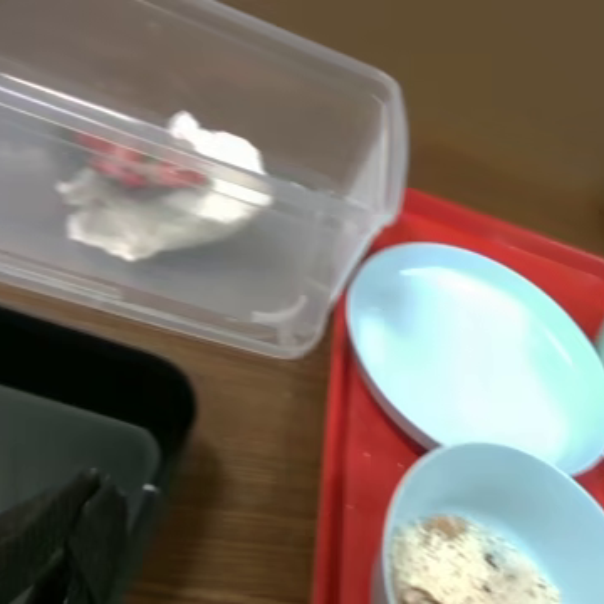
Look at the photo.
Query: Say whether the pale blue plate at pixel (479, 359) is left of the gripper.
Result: no
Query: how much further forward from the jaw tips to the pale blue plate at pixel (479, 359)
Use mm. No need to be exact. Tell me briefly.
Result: About 238 mm.
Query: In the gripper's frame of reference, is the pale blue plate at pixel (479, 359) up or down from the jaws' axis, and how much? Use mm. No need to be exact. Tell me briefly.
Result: It's 120 mm down.
